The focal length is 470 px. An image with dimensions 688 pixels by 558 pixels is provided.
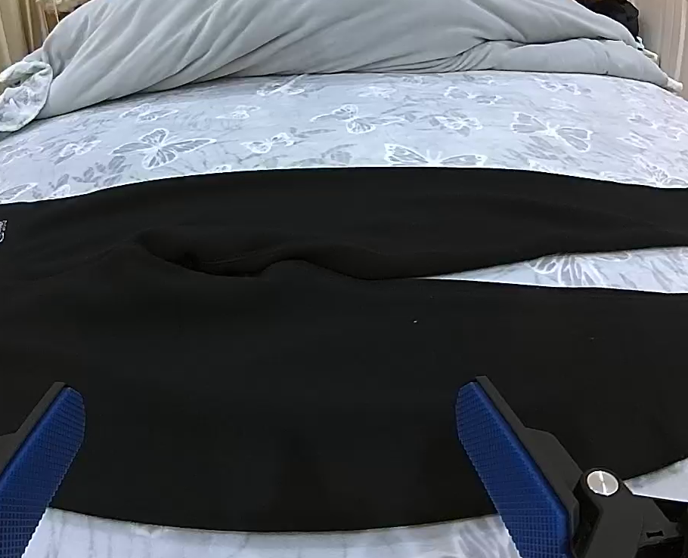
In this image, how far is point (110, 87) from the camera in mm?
784

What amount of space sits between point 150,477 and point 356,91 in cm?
74.1

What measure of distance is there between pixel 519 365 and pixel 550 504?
0.731ft

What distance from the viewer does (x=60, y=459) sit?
89 millimetres

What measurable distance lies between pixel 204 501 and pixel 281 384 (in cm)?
8.2

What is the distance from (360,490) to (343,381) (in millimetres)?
69

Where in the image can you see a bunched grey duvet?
[308, 14]

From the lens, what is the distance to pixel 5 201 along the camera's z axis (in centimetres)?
48.9

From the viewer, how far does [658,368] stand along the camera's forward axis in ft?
0.899

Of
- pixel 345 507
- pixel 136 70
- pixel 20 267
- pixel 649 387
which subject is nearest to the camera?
pixel 345 507

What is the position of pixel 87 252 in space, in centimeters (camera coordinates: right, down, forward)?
(-22.3, -2.2, 36.5)

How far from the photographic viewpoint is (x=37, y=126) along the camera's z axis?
75.6 cm

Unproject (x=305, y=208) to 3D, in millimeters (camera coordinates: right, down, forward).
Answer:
(-34, -63, 415)

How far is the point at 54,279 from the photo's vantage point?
31.5cm

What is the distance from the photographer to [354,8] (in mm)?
797

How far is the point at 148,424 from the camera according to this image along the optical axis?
9.35 inches

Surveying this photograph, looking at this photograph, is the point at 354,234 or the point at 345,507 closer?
the point at 345,507

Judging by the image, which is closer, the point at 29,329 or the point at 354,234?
the point at 29,329
